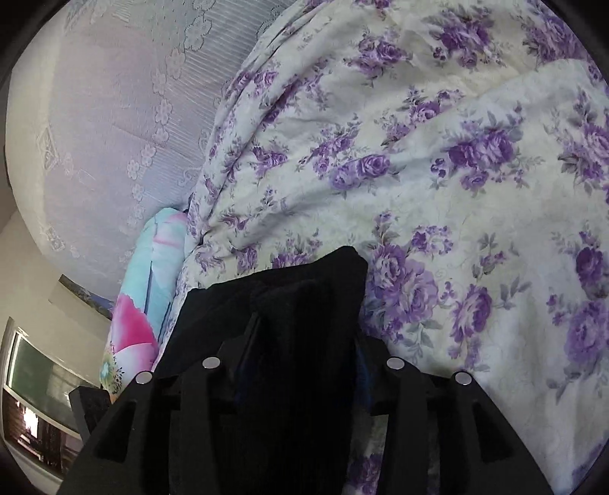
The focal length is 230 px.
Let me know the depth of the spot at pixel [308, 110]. Estimated at 7.0 in.
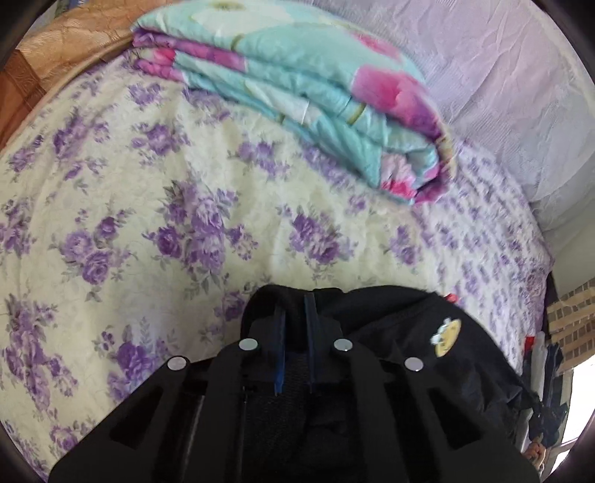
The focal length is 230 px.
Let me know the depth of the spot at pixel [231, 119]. Estimated at 7.4 in.
